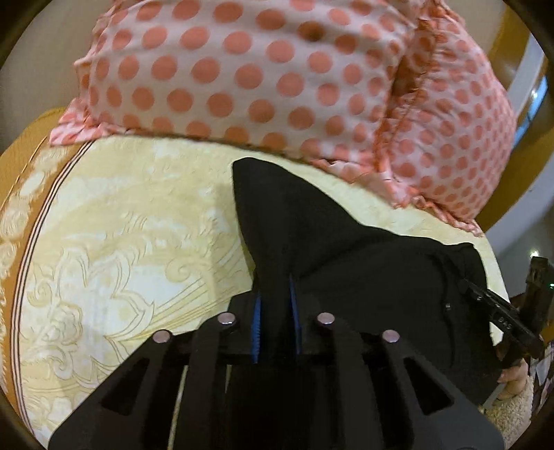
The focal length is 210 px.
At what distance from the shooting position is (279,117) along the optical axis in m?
0.21

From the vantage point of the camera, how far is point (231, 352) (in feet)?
0.21

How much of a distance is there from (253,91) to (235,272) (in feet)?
0.57

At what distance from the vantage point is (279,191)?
0.484 ft

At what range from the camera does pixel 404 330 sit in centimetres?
12.3

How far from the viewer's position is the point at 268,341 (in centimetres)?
9.3

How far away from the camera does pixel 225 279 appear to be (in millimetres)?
137

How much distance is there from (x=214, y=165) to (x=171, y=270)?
0.12 metres

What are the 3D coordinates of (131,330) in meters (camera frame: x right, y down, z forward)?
(-0.086, 0.061, 0.094)

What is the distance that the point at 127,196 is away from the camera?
146 mm

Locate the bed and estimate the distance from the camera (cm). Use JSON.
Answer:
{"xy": [114, 249], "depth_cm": 11.8}

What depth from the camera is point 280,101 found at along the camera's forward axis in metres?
0.20

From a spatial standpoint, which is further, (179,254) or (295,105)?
(295,105)

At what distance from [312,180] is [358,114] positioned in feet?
0.35

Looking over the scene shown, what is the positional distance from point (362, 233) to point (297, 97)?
155 millimetres

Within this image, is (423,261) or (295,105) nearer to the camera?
(423,261)

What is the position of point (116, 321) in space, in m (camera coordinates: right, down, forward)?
(-0.097, 0.057, 0.092)
